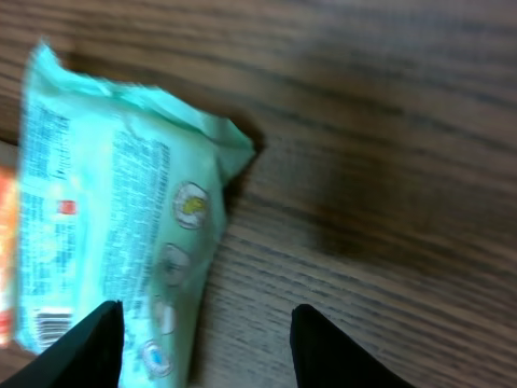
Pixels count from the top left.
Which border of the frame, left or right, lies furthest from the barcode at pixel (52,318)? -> right
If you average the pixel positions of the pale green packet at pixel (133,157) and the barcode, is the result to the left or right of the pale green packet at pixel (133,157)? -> left
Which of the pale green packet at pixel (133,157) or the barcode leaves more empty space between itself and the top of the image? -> the barcode
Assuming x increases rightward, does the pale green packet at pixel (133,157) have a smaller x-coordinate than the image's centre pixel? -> yes
